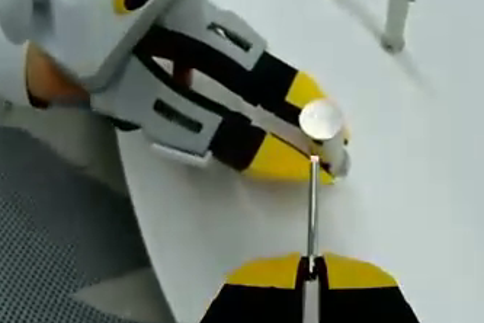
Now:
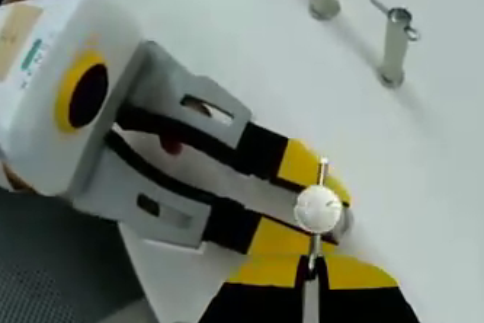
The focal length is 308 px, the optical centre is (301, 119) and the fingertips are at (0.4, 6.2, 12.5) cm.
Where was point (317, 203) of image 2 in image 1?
[323, 114]
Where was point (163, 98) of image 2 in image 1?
[191, 23]
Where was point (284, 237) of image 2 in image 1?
[285, 157]
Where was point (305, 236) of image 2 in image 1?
[306, 160]
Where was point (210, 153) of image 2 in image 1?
[230, 73]
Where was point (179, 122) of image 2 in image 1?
[203, 44]
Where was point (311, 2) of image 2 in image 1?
out of view
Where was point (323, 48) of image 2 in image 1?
[332, 18]
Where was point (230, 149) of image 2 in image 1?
[245, 70]
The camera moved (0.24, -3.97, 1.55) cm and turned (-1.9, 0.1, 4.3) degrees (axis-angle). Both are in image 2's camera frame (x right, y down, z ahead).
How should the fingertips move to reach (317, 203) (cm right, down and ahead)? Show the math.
Match in image 1: (323, 114)
Lens distortion: small
With the camera's turn undone = (323, 114) rotated by (1.9, -0.1, -4.3) degrees = (322, 102)
Disparity in y = 102 − 203 = -101 px
Pixels from centre = 102 − 119 = -17 px
Depth = (focal length × move down − pixels from centre × move ahead) ÷ disparity = (308 × (-3.97) − (-17) × 1.55) ÷ (-101) = (-1222.76 − (-26.35)) ÷ (-101) = -1196.41 ÷ (-101) = 11.8 cm
Right of the camera = (x − centre x) × depth ÷ focal length = (317 − 301) × 11.8 ÷ 308 = 0.6 cm
Down from the camera = (y − centre y) × depth ÷ focal length = (203 − 119) × 11.8 ÷ 308 = 3.2 cm
From the fingertips = (right, down, depth) − fingertips = (0.6, 3.2, 11.8) − (0.4, 6.2, 12.5) = (0.2, -3.0, -0.7) cm
Between the fingers? no
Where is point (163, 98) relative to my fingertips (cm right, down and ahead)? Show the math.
Match in image 1: (191, 23)
Lens distortion: significant, but it mostly cancels in the depth
With the camera's turn undone = (191, 23) rotated by (1.9, -0.1, -4.3) degrees = (182, 20)
Disparity in y = 20 − 98 = -78 px
Pixels from centre = 20 − 119 = -99 px
Depth = (focal length × move down − pixels from centre × move ahead) ÷ disparity = (308 × (-3.97) − (-99) × 1.55) ÷ (-78) = (-1222.76 − (-153.45)) ÷ (-78) = -1069.31 ÷ (-78) = 13.7 cm
Right of the camera ≈ -6.6 cm
Down from the camera ≈ -1.0 cm
From the fingertips = (right, down, depth) − fingertips = (-6.6, -1.0, 13.7) − (0.4, 6.2, 12.5) = (-7.0, -7.2, 1.2) cm
Between the fingers? no
